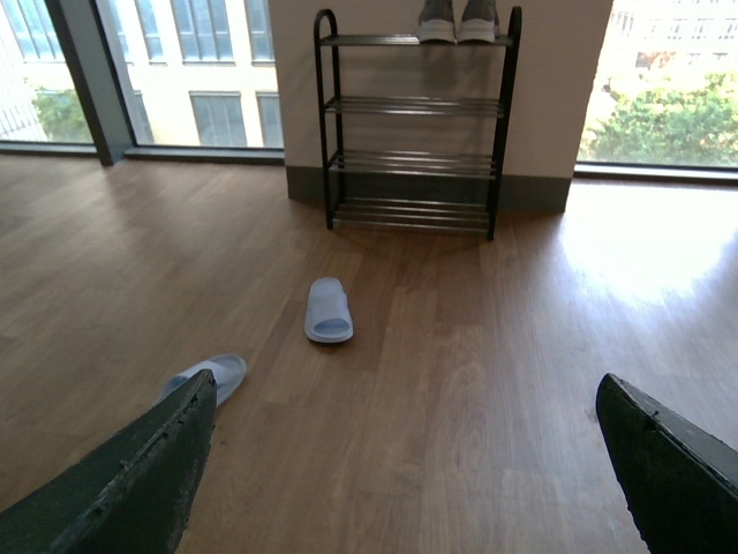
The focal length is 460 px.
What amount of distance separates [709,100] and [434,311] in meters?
1.349

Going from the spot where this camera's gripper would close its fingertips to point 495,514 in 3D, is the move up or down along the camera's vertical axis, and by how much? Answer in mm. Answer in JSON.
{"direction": "down", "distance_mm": 288}

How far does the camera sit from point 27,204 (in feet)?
4.799

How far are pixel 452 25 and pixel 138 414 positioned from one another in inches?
42.42

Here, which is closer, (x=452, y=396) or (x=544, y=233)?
(x=452, y=396)

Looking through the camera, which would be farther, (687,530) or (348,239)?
(348,239)

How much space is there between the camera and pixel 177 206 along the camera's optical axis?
1.456 m

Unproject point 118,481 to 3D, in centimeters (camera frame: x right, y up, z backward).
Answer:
(-3.7, -2.9, -6.7)

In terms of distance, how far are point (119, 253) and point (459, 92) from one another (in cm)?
101.2

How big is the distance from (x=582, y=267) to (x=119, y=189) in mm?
1488

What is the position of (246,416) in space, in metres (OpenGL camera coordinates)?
(-0.203, -0.221, -0.757)

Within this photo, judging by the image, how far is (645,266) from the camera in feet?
3.765

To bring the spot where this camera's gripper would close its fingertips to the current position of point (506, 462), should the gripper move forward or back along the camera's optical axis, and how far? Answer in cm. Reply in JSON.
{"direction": "forward", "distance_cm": 57.8}

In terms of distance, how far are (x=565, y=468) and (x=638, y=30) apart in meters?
1.496

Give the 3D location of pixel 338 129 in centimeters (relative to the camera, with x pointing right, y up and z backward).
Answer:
(-9.1, 45.0, -135.2)

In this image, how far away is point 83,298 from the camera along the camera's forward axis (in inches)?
41.09

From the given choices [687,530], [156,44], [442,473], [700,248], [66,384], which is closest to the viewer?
[687,530]

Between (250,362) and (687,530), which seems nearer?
(687,530)

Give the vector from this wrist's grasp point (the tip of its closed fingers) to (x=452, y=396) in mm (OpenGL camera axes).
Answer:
(135, -173, -688)

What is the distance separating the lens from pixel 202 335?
0.933 m

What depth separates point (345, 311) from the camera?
969 mm

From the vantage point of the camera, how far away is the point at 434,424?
29.09 inches

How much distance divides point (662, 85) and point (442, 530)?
165.6cm

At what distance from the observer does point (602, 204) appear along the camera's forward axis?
4.774 feet

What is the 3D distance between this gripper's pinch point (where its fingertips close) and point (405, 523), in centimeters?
58.5

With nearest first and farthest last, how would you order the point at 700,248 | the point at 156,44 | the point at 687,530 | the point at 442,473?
the point at 687,530
the point at 442,473
the point at 700,248
the point at 156,44

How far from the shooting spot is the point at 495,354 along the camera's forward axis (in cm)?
87.6
